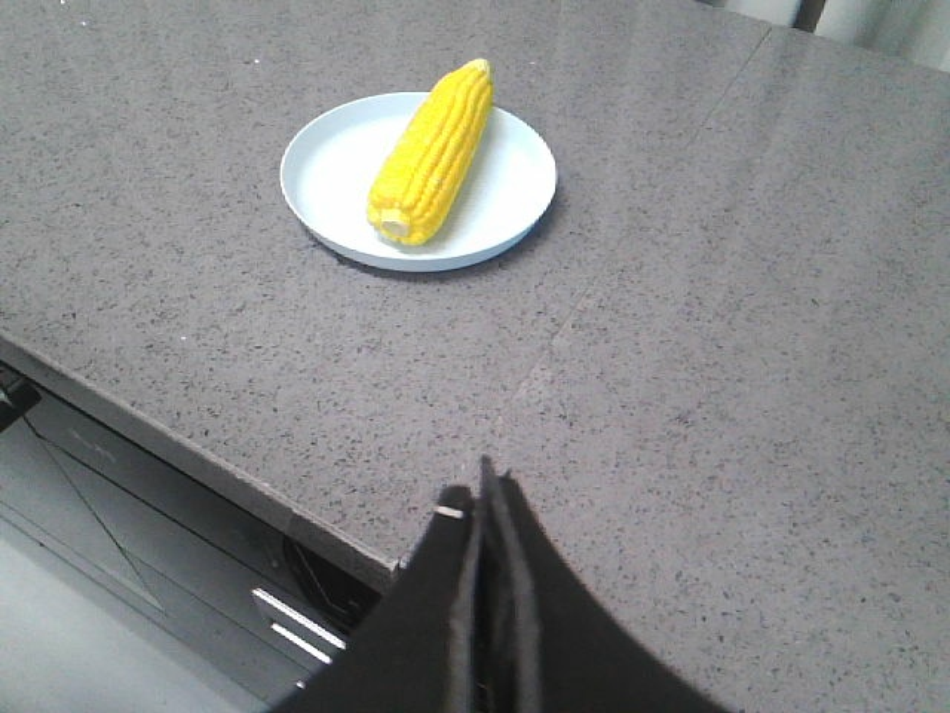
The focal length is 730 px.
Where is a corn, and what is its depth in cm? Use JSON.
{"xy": [413, 192], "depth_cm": 43.5}
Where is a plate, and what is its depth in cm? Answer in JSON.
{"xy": [334, 156], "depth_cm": 51.9}
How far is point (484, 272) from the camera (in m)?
0.456
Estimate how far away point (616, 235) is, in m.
0.484
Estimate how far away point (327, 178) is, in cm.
50.4
